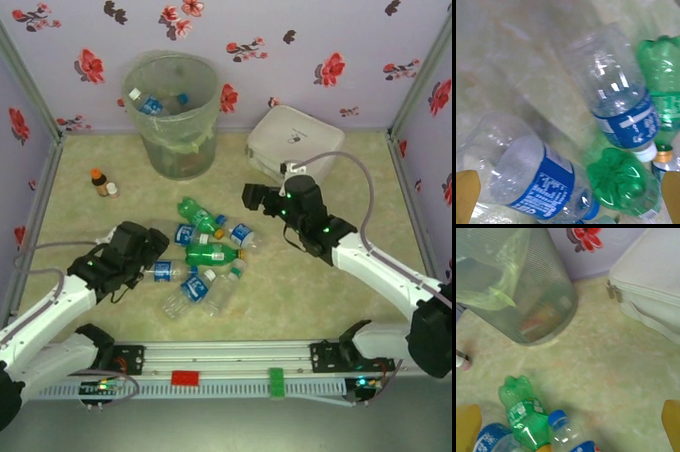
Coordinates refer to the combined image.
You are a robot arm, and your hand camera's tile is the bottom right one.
Distance of the green bottle at column 521, row 417 from camera < 14 centimeters? Return a boolean. False
How far from the green bottle at column 521, row 417 is the point at column 540, row 403? (Unit: cm) Approximately 4.4 centimeters.
depth of the point at column 554, row 260
(Unit: cm) Approximately 35.1 centimeters.
